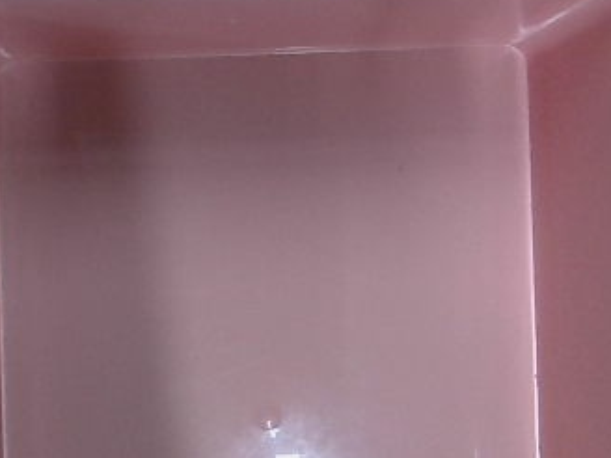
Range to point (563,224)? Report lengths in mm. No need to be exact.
340
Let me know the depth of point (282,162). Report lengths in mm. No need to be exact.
361
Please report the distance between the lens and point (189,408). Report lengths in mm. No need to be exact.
365
